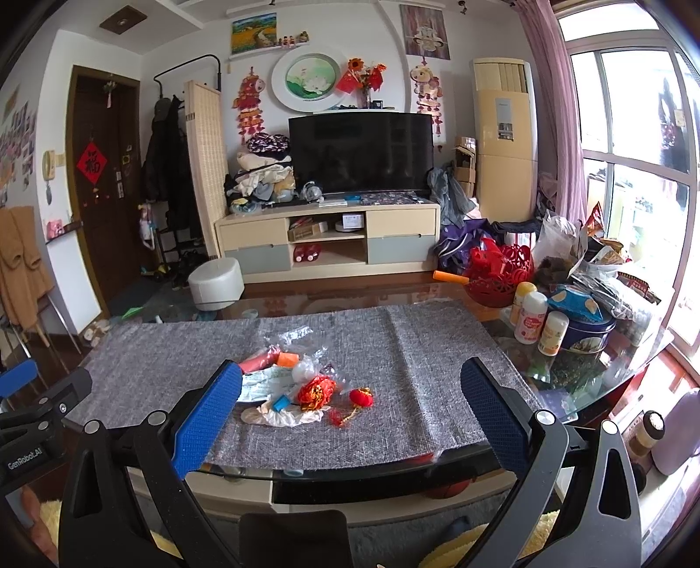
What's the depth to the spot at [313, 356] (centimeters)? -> Approximately 50.8 cm.
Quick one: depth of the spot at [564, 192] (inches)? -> Close to 50.4 in.
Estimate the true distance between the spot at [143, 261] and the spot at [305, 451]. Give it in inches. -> 102.8 in or so.
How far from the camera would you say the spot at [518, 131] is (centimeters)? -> Around 139.7 cm.
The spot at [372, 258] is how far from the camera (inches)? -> Somewhere near 69.2 in.
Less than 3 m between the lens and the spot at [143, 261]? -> yes
